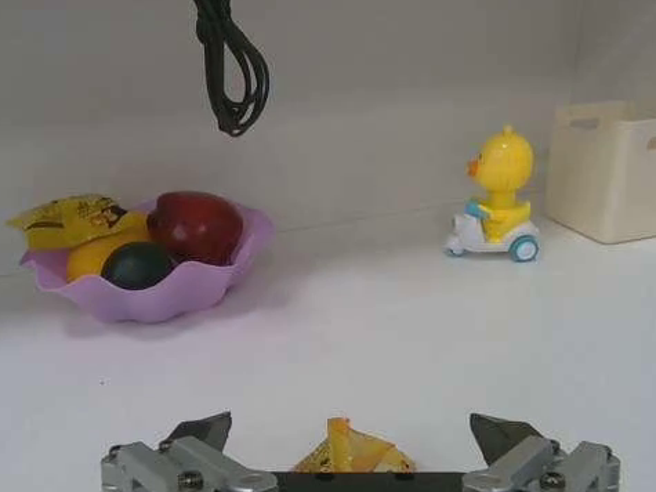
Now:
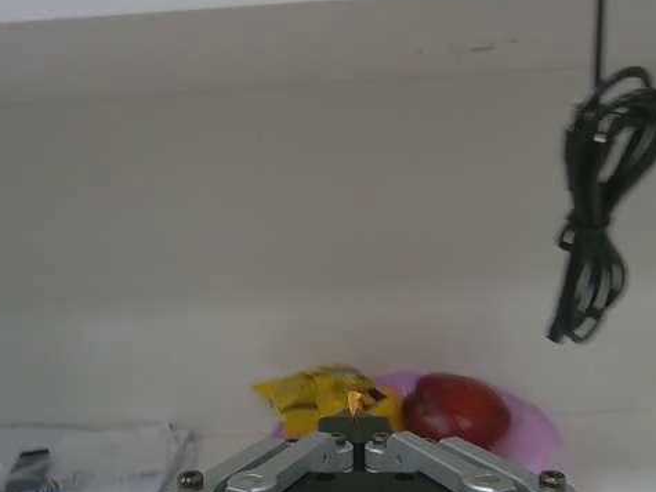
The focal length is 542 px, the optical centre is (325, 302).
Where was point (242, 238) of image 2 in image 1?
out of view
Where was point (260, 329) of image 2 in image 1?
[8, 167]
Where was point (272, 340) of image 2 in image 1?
[24, 178]
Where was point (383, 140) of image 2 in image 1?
out of view
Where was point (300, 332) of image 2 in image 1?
[51, 168]
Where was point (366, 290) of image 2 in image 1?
[111, 123]
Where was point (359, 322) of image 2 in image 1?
[110, 155]
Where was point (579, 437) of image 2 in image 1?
[313, 241]
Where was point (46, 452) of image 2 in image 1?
out of view
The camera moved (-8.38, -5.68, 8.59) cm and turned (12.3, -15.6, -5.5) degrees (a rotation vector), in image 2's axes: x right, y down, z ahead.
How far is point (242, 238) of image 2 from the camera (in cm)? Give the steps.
In image 1: out of view, so can't triangulate
Estimated depth ≈ 49.6 cm
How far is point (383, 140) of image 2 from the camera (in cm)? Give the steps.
In image 1: out of view, so can't triangulate
Estimated depth ≈ 47.3 cm
